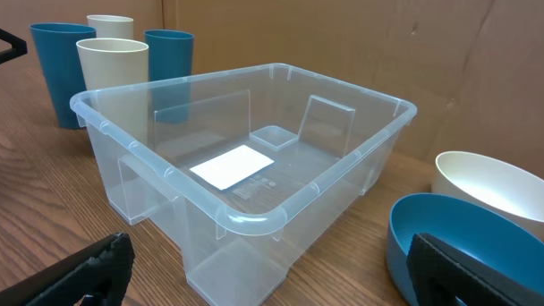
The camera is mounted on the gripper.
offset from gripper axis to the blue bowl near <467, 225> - Right by 24.1 cm, down by 16.3 cm.
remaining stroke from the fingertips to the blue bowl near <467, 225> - 20.4 cm.
